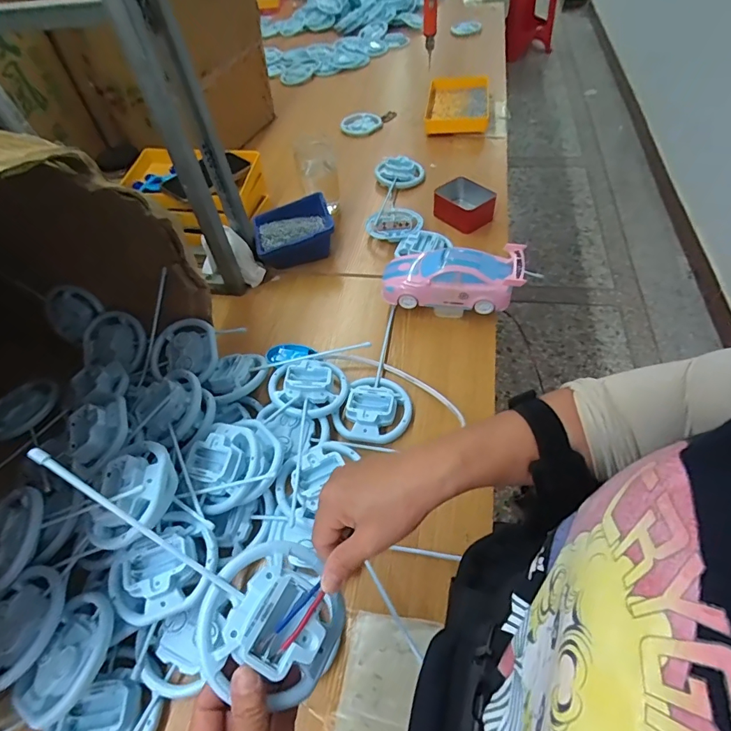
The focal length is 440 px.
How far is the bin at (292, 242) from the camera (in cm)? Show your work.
Edge pixels: (255, 251), (333, 220)
True size ~ 14.3 cm
Size in pixels = sqrt((333 - 255)**2 + (251 - 220)**2) = 84 px
Depth = focal length * true size / size in pixels = 440 * 14.3 / 84 = 74.9 cm
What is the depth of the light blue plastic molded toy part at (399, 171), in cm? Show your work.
Edge pixels: (374, 172), (425, 173)
True size ~ 9.5 cm
Size in pixels = sqrt((425 - 374)**2 + (173 - 172)**2) = 51 px
Depth = focal length * true size / size in pixels = 440 * 9.5 / 51 = 82.0 cm
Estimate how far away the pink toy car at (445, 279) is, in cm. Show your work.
Edge pixels: (382, 286), (525, 277)
True size ~ 20.6 cm
Size in pixels = sqrt((525 - 382)**2 + (286 - 277)**2) = 143 px
Depth = focal length * true size / size in pixels = 440 * 20.6 / 143 = 63.4 cm
